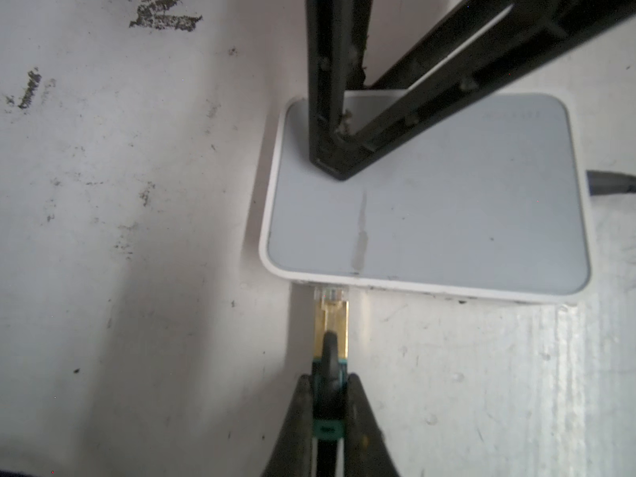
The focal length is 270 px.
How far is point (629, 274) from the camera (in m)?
0.096
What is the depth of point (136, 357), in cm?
11.6
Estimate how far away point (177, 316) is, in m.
0.117
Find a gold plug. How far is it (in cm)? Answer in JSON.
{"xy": [332, 309], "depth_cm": 9.3}
